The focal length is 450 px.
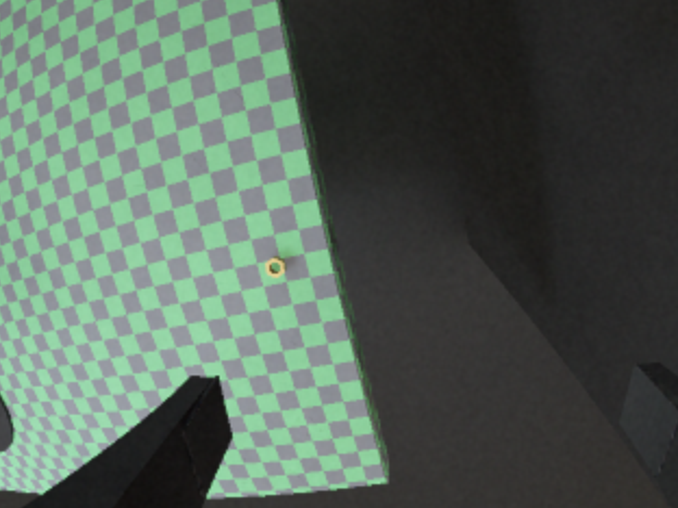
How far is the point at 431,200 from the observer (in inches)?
32.31

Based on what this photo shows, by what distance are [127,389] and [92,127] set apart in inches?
6.61

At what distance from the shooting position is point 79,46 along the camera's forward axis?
0.698 ft

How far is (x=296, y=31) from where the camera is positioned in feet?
2.492

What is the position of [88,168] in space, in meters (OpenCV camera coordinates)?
(-0.147, -0.052, 0.231)

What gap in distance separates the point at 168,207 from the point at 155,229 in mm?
15

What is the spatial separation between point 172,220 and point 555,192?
0.945 ft

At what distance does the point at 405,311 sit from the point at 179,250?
0.690 m

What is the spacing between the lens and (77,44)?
0.212 meters

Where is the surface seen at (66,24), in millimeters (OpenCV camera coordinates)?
(-165, -139, 209)

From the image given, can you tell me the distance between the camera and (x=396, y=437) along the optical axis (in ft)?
3.158

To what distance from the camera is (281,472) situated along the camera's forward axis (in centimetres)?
27.4

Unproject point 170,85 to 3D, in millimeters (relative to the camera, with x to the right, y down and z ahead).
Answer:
(-91, -90, 216)

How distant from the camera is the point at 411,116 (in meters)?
0.784

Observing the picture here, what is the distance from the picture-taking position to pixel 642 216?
203mm

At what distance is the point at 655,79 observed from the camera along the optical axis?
163 millimetres

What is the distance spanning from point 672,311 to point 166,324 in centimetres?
28.5
